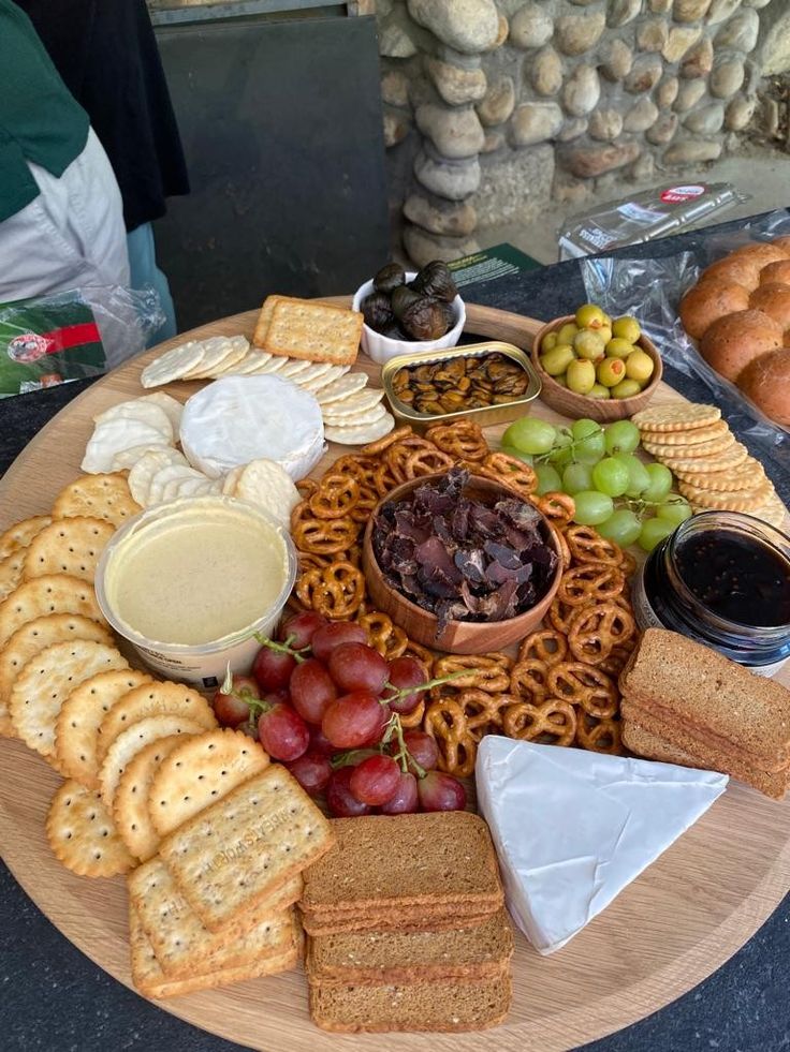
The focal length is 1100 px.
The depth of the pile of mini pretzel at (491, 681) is 21.1 inches.
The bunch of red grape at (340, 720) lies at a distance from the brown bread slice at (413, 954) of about 3.9 inches.
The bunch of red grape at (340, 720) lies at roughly 18.7 inches from the camera.
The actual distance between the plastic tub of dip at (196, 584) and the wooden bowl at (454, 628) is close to 4.9 inches.
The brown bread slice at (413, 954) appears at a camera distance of 17.6 inches.
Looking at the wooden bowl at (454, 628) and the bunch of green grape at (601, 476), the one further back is the bunch of green grape.
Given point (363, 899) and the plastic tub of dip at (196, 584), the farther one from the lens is the plastic tub of dip at (196, 584).
